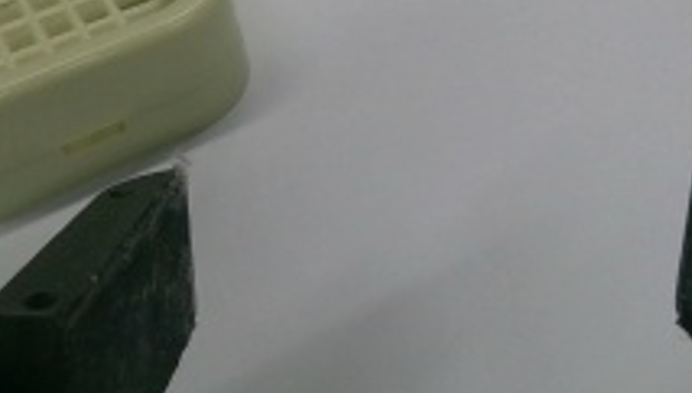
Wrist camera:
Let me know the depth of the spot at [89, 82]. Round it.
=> Looking through the camera, the spot at [89, 82] is about 14cm away.
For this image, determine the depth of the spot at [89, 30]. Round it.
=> The z-distance from the camera to the spot at [89, 30] is 16cm.
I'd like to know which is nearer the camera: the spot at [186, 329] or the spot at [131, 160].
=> The spot at [186, 329] and the spot at [131, 160] differ in depth, and the closer of them is the spot at [186, 329].
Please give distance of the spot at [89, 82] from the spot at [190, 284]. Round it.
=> A straight line from the spot at [89, 82] to the spot at [190, 284] would be 6cm long.
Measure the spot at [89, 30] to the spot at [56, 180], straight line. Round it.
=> A string stretched from the spot at [89, 30] to the spot at [56, 180] would measure 4cm.
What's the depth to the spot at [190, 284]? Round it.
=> In this image, the depth of the spot at [190, 284] is roughly 10cm.
